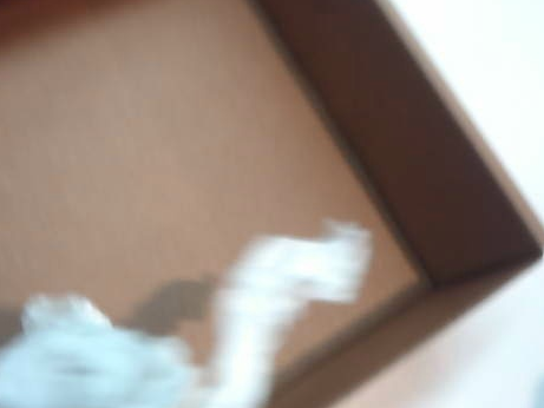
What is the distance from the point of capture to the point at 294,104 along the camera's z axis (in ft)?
0.736

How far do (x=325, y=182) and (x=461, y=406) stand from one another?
100 mm

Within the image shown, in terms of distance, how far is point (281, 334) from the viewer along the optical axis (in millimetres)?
195

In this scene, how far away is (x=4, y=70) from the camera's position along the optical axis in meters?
0.201

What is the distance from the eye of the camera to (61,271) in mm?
185

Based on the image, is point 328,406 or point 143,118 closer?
point 328,406

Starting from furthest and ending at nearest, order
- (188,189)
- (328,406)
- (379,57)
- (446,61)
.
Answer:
1. (446,61)
2. (188,189)
3. (379,57)
4. (328,406)

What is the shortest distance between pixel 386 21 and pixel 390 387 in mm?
130

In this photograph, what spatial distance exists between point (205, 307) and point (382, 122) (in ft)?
0.305

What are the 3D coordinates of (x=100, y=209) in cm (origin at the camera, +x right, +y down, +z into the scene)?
(-6.3, 0.2, 19.4)

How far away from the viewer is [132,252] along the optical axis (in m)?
0.192

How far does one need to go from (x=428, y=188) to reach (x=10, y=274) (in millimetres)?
149

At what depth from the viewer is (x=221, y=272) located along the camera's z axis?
0.647 ft

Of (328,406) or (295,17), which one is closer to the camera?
(328,406)

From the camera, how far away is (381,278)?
0.692 ft

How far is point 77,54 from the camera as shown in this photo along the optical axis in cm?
20.9

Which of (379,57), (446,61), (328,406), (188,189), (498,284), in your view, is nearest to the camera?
(328,406)

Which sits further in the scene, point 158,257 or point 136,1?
point 136,1

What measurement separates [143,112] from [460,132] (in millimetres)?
116

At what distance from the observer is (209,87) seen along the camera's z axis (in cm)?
21.8

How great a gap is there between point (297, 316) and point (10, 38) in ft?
0.503

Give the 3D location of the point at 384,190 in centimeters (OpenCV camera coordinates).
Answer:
(4.4, -0.5, 21.6)

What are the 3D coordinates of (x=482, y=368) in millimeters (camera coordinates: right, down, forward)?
(82, 64, 212)
